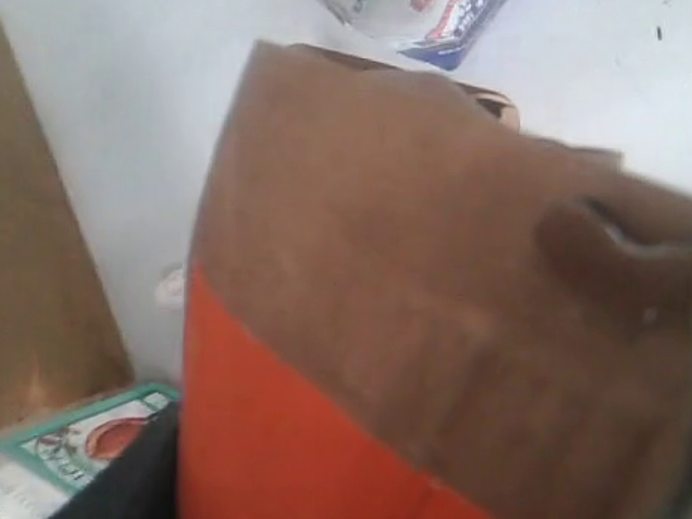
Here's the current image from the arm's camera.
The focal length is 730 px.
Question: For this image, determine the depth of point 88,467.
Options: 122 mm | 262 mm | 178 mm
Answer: 262 mm

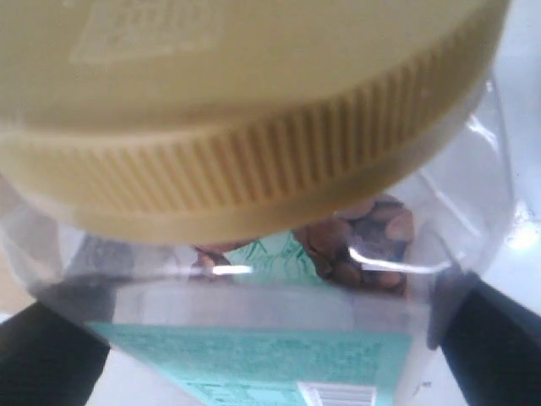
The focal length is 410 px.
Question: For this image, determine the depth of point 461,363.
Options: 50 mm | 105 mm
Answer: 105 mm

